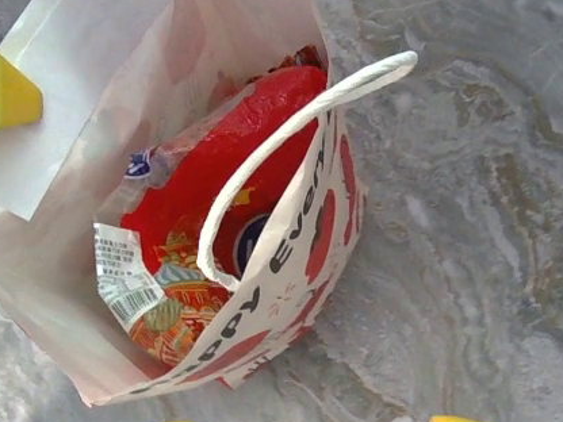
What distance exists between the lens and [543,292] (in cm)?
40.5

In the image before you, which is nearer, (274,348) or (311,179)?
(311,179)

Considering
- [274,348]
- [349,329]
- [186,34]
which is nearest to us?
[186,34]

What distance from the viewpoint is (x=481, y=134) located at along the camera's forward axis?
1.537ft

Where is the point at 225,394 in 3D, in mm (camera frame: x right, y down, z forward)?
(-46, 150, 427)

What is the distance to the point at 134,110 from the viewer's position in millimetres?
297

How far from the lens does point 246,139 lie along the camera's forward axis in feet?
0.90

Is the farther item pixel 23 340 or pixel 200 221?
pixel 23 340

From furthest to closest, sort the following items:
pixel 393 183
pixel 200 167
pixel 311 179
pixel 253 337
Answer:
1. pixel 393 183
2. pixel 200 167
3. pixel 253 337
4. pixel 311 179

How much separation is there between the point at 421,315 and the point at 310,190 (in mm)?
245

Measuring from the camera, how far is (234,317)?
8.42 inches

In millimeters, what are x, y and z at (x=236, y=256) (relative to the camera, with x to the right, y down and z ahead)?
(-26, 26, 304)

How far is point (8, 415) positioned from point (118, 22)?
14.22 inches

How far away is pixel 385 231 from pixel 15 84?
30.2 cm

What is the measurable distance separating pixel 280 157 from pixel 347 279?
0.616 ft

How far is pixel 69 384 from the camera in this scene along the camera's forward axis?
1.509 feet

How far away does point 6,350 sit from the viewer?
0.48 metres

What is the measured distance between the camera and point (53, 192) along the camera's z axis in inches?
10.60

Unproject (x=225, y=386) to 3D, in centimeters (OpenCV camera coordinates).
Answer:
(-4.6, 14.4, 42.9)

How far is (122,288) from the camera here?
0.28 meters

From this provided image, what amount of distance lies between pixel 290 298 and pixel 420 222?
0.22 m

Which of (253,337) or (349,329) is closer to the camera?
(253,337)
